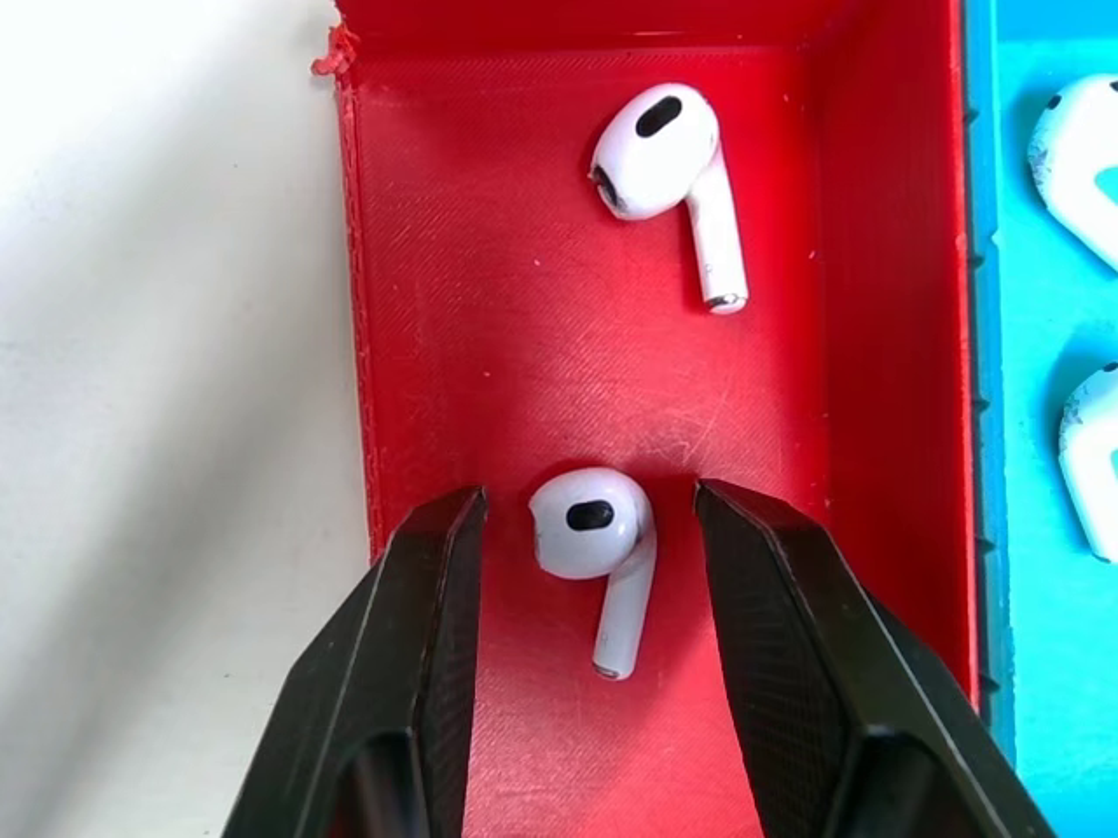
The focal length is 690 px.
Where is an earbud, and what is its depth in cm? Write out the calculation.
Pixel: (657, 156)
Edges: (615, 215), (731, 191)
Size in pixels = √((731 − 615)² + (215 − 191)²) = 118 px
Actual size ≈ 1.8 cm
Depth = focal length × actual size ÷ size in pixels = 690 × 1.8 ÷ 118 = 10.5 cm
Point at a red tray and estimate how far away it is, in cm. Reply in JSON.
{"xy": [537, 339], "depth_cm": 11.1}
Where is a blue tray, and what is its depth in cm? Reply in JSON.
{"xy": [1045, 295], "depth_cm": 11.5}
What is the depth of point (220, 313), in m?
0.11
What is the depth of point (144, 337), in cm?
11.3
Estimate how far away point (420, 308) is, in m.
0.11
